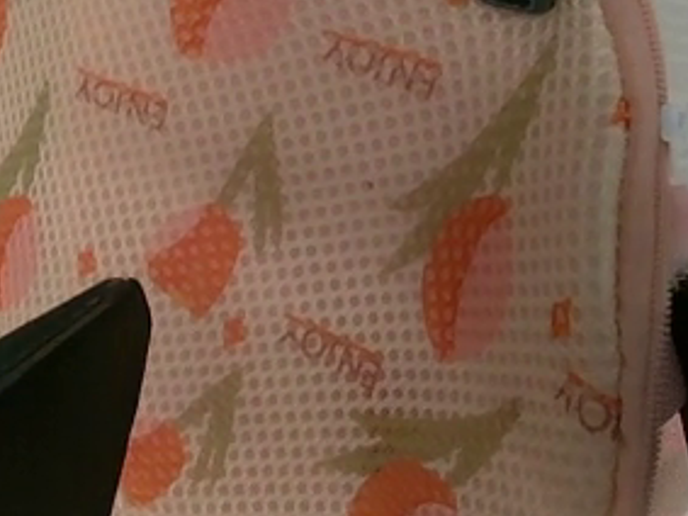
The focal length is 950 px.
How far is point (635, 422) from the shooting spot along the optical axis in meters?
0.149

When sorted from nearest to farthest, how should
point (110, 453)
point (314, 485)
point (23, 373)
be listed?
point (23, 373) < point (110, 453) < point (314, 485)

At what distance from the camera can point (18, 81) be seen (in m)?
0.204

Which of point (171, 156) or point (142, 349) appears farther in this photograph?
point (171, 156)

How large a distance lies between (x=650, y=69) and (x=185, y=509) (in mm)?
126

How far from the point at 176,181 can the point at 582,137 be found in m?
0.081

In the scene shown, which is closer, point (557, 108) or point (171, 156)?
point (557, 108)

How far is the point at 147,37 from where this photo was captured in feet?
0.591

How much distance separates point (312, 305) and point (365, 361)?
14mm

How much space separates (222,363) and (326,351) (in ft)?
0.078

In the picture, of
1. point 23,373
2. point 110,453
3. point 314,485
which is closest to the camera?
point 23,373

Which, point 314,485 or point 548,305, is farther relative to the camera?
point 314,485

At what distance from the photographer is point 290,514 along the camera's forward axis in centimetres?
18.7

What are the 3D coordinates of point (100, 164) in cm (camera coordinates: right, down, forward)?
(-4.9, -1.9, 19.3)

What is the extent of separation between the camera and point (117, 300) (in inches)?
5.51

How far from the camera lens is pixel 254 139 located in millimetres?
174

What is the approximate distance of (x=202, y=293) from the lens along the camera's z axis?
187 millimetres

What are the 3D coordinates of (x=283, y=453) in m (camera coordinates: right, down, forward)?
(-0.011, 0.037, 0.185)

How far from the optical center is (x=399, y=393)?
17.1cm

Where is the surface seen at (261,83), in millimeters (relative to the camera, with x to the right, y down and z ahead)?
(-15, -31, 170)

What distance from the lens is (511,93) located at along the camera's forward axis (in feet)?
0.496

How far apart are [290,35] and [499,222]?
49mm

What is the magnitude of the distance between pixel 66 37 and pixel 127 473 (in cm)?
9.1
